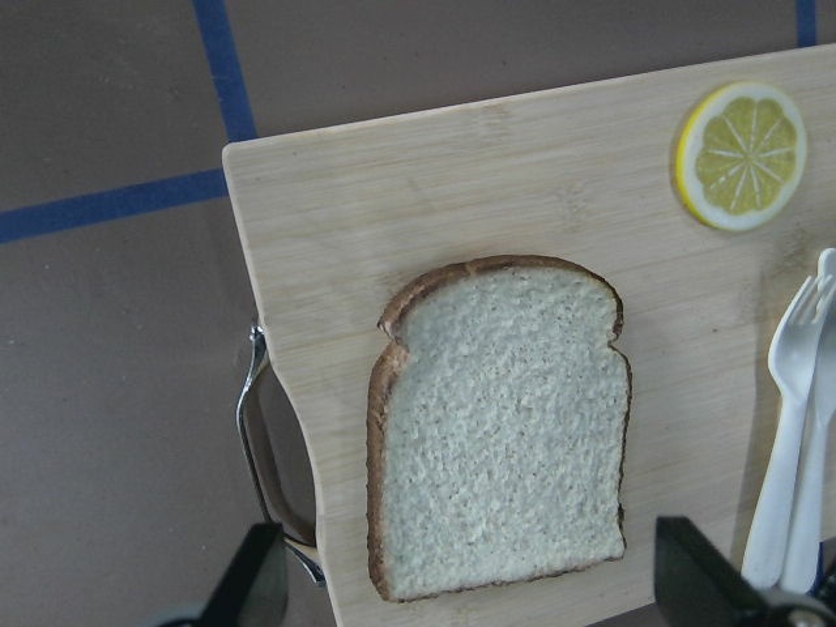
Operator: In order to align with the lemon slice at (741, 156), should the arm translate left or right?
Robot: Right.
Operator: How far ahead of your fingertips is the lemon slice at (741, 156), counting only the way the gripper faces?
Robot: 0.094 m.
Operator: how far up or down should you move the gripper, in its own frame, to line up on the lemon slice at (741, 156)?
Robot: 0.111 m up.
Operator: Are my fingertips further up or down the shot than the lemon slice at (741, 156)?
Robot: Down.
